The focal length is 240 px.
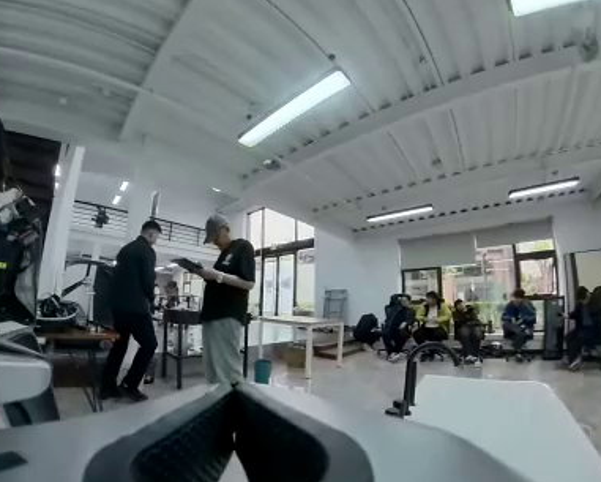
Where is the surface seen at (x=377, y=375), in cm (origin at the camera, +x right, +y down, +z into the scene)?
(125.9, 196.0, 336.5)

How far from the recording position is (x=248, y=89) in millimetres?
2118

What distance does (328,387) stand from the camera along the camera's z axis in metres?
2.734

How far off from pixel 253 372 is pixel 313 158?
2.905m

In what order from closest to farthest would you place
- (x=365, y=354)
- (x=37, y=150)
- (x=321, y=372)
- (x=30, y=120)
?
(x=30, y=120)
(x=37, y=150)
(x=321, y=372)
(x=365, y=354)

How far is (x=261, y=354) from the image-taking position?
3.425m

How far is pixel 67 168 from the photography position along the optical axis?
192.1 cm

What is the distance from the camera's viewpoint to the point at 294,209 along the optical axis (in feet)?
15.743

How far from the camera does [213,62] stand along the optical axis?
5.776 feet

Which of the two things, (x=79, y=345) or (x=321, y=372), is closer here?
(x=79, y=345)

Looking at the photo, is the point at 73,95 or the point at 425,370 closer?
the point at 73,95

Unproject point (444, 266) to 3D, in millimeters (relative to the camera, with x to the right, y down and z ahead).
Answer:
(3070, 467, 5016)

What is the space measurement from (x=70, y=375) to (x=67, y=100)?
2.953 m

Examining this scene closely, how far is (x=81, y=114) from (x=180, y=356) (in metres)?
3.007

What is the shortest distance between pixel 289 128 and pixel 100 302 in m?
3.082

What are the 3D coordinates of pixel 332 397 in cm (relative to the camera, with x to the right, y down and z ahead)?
(44.1, 172.5, 242.8)

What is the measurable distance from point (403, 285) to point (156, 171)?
535.0 centimetres

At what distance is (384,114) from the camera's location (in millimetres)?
2447

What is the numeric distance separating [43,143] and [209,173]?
2.326 metres

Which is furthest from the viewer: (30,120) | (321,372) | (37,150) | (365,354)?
(365,354)

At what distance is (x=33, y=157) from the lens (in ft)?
5.980

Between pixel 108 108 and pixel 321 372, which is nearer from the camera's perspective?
pixel 108 108

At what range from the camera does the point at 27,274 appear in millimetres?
433
